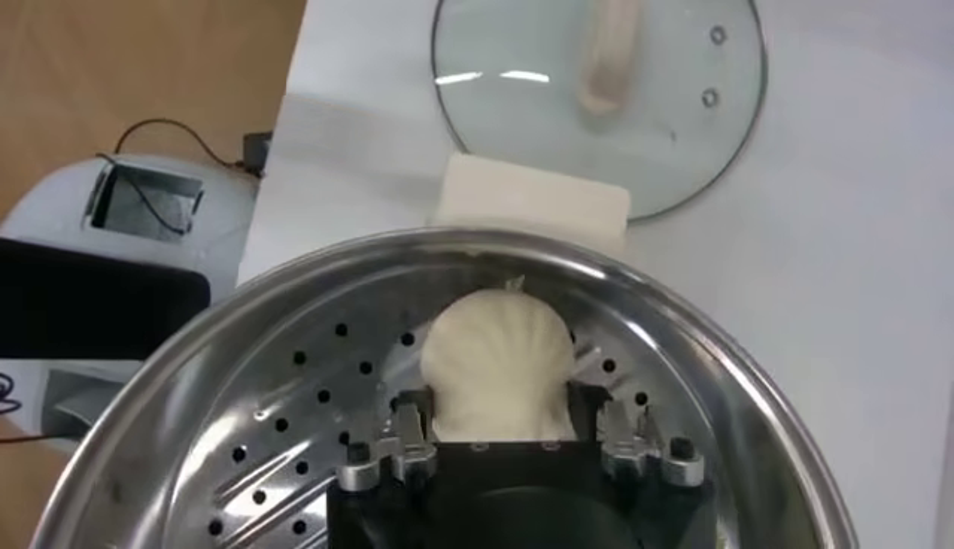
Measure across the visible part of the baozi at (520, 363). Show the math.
Physical span ≈ 7.4 cm
Edges: (421, 363), (576, 363)
Span in pixels = 576 - 421 = 155 px
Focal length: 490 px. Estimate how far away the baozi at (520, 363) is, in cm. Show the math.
Depth = focal length * physical span / span in pixels = 490 * 7.4 / 155 = 23.4 cm
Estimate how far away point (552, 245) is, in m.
0.19
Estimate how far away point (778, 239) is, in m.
0.40
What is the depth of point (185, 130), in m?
1.14
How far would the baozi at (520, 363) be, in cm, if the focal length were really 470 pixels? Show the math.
Depth = focal length * physical span / span in pixels = 470 * 7.4 / 155 = 22.4 cm
